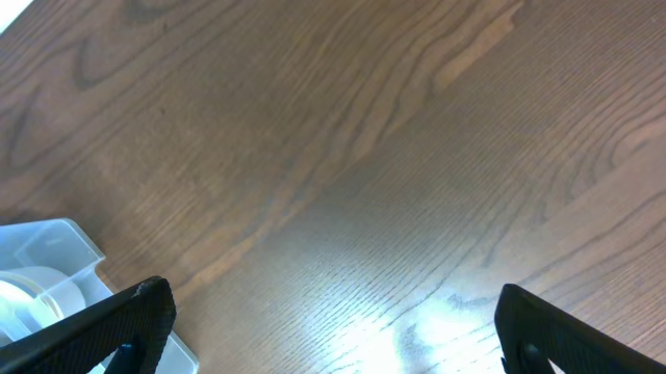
Input: Judge whether the spot at (482, 206) lies more than 80 centimeters away from the camera. (Y/N)
Output: N.
Input: Judge whether the spot at (631, 312) lies more than 61 centimeters away from the camera. (Y/N)
Output: N.
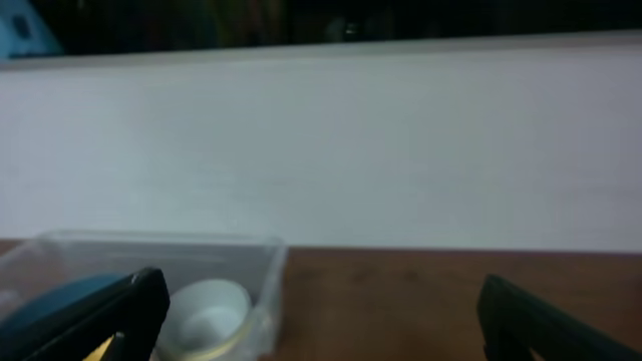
Input: Judge whether the spot at (495, 60) lies more than 80 centimeters away from the camera. (Y/N)
Output: N.
Input: Judge whether the spot at (334, 144) lies more than 20 centimeters away from the camera. (Y/N)
Output: Y.
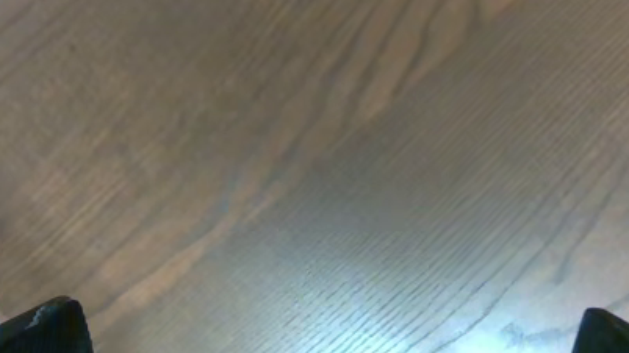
Input: Judge whether the spot at (585, 55) lies more than 22 centimeters away from the camera. (Y/N)
Output: Y.
Input: Judge whether the spot at (252, 317) lies more than 30 centimeters away from the camera. (Y/N)
Output: Y.
